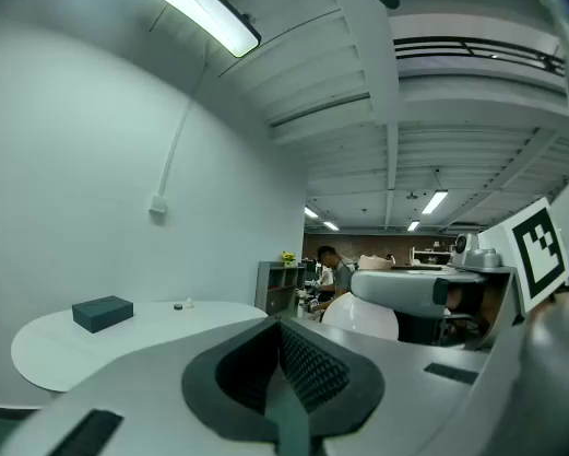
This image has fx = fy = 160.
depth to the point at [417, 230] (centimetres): 443.3
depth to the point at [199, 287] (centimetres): 106.1
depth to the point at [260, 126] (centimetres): 166.5
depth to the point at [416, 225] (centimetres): 422.3
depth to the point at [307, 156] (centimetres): 245.4
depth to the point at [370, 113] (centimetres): 130.5
